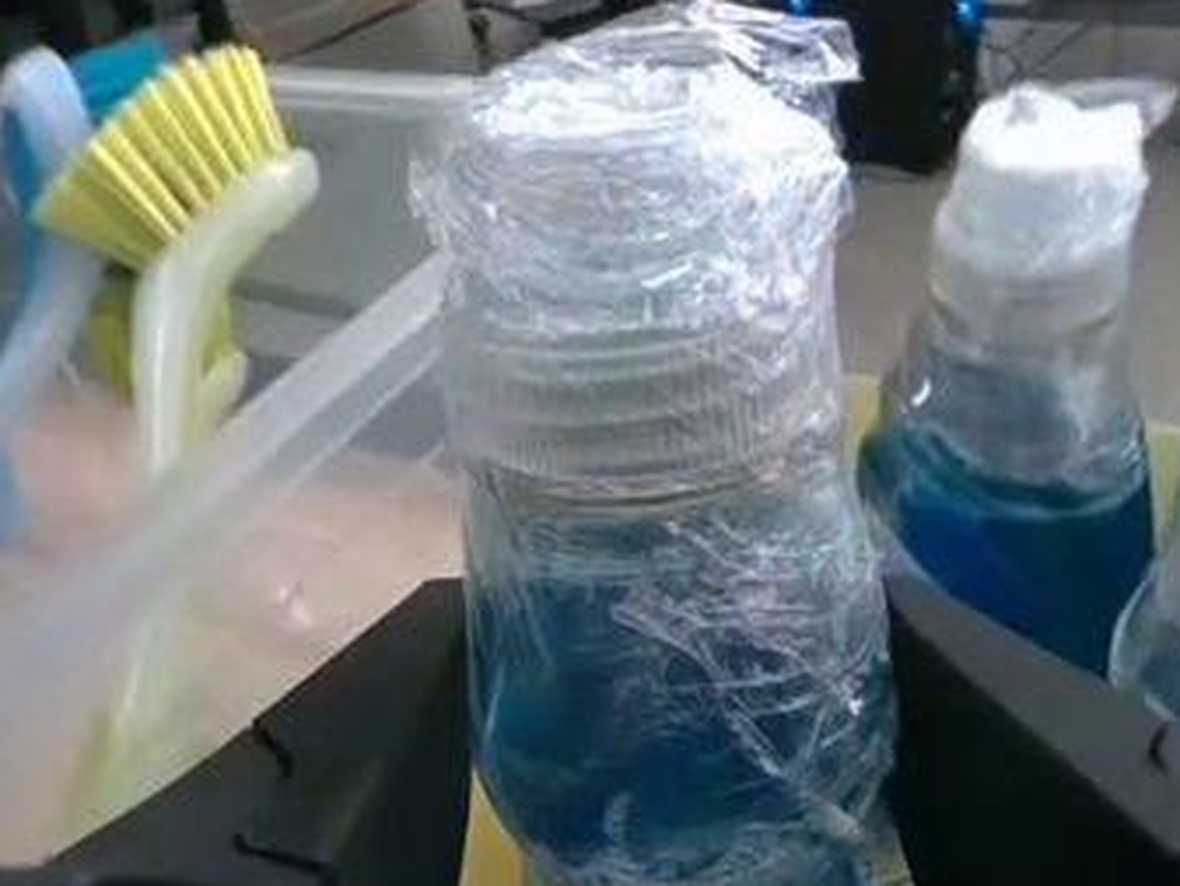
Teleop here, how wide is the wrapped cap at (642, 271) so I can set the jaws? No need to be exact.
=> My estimate is 3 centimetres.
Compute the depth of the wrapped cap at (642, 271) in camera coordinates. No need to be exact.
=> Approximately 8 centimetres.
